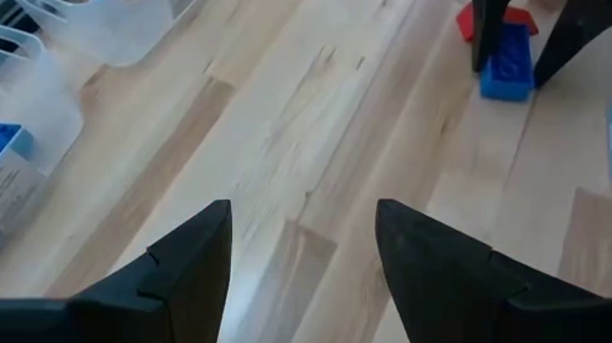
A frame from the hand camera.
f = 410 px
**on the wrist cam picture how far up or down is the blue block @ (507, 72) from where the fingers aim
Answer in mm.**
5 up

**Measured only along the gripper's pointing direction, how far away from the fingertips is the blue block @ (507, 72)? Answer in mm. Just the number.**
216

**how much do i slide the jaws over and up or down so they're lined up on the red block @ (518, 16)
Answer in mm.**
212 right, 45 up

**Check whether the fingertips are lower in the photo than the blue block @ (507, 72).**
yes

